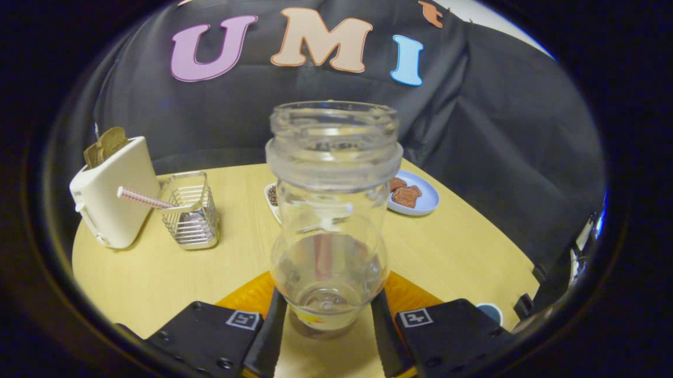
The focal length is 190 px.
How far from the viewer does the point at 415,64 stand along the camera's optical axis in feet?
2.06

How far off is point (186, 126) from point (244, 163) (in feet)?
0.89

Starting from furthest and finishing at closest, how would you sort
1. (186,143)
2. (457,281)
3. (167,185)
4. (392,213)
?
(186,143), (392,213), (457,281), (167,185)

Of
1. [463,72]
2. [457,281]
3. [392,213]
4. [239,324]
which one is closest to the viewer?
[239,324]

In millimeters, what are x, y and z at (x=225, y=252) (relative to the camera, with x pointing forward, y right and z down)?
(229, -162, 105)

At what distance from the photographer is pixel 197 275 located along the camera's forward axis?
18.0 centimetres

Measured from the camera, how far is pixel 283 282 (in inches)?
3.62

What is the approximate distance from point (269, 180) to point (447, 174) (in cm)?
99.2

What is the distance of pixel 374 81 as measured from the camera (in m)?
0.62

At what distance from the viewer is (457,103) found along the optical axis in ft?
2.78

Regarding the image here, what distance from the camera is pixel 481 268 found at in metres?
0.26

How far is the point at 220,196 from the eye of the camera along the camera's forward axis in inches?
13.43

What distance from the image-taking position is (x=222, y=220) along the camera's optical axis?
28.4cm

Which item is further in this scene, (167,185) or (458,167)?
(458,167)

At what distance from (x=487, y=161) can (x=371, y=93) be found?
73.1 cm

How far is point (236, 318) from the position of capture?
59 millimetres

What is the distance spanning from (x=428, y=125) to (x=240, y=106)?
86.1cm

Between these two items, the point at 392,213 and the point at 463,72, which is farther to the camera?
the point at 463,72

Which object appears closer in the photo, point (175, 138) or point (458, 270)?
point (458, 270)

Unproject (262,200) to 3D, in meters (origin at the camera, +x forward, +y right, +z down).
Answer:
(0.352, -0.143, 0.026)

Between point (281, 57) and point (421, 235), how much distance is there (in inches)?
27.33

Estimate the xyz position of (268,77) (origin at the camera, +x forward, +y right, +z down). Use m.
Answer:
(0.480, -0.214, -0.412)

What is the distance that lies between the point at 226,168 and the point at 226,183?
0.08m
